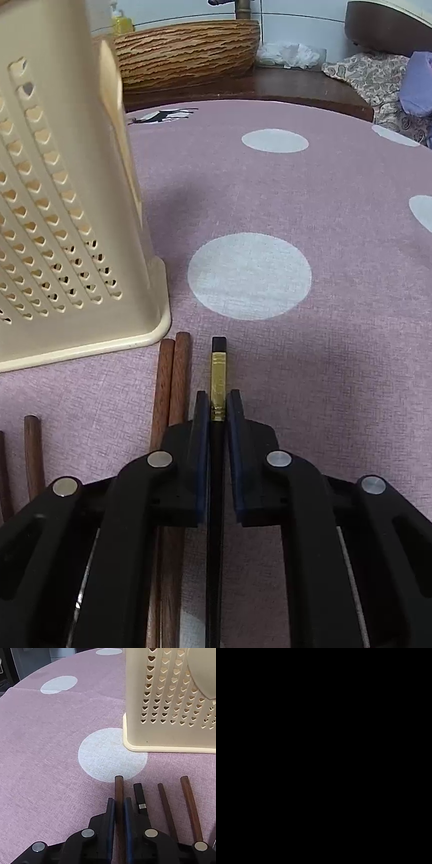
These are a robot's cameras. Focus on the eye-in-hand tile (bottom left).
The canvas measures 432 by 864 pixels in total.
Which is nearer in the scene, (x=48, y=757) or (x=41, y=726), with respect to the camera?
(x=48, y=757)

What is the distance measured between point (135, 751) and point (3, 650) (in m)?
0.674

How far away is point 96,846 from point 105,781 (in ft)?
0.245

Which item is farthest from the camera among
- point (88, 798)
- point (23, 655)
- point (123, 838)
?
point (23, 655)

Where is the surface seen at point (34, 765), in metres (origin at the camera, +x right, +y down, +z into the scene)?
(-0.078, 0.009, 0.157)

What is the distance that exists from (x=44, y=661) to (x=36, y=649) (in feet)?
0.314

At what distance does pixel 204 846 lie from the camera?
0.184 ft

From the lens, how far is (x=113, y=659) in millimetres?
319

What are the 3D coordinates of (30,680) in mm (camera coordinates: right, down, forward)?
(-168, -162, 289)

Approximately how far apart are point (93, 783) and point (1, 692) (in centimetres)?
79.9

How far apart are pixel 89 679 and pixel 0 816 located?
249 mm

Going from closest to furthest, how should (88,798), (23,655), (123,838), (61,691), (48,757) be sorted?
(123,838), (88,798), (48,757), (61,691), (23,655)

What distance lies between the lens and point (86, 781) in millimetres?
142

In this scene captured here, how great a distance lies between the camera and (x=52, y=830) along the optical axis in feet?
0.381

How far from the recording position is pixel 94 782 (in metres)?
0.141

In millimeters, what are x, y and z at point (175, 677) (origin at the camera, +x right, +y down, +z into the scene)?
(44, -53, 91)

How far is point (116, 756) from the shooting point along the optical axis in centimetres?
15.6

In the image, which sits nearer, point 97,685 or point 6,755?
point 6,755

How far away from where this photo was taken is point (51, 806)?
129 millimetres

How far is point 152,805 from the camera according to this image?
0.125 metres

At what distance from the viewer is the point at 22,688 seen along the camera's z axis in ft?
0.892

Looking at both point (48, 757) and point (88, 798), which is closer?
point (88, 798)

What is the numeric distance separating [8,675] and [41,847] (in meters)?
0.737
